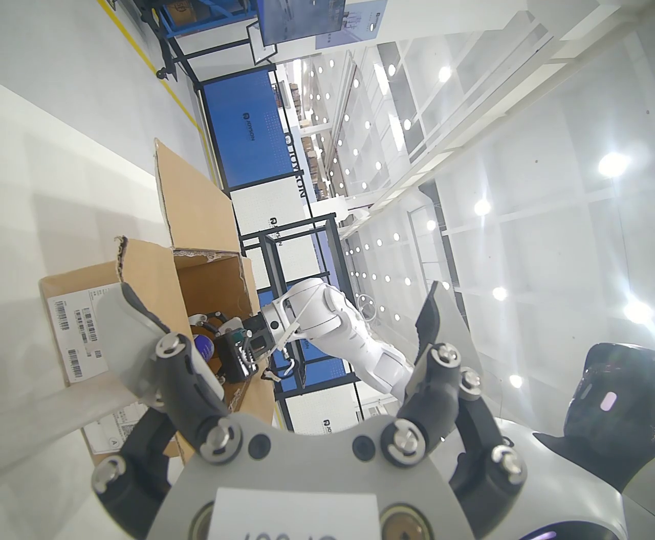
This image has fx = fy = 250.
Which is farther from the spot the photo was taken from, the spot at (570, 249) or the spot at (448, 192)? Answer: the spot at (448, 192)
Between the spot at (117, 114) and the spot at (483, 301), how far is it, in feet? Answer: 20.3 feet
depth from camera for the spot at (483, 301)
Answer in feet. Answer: 16.5 feet
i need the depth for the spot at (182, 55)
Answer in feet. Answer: 8.7 feet
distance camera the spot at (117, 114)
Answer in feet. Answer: 4.8 feet
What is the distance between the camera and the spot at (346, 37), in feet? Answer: 10.1 feet
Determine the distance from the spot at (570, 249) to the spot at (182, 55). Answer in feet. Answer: 18.3 feet
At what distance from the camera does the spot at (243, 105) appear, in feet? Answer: 10.8 feet
